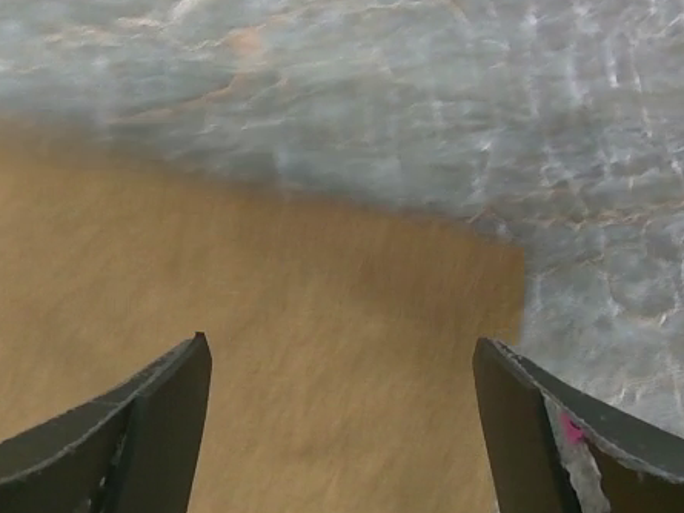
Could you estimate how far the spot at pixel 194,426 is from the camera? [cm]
13.6 cm

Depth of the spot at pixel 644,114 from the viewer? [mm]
209 mm

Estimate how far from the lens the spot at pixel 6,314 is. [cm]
27.8 cm

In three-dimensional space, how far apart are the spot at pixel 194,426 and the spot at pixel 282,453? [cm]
12.1 cm

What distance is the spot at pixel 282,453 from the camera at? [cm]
24.8 cm

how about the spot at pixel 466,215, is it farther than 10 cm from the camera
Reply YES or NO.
YES

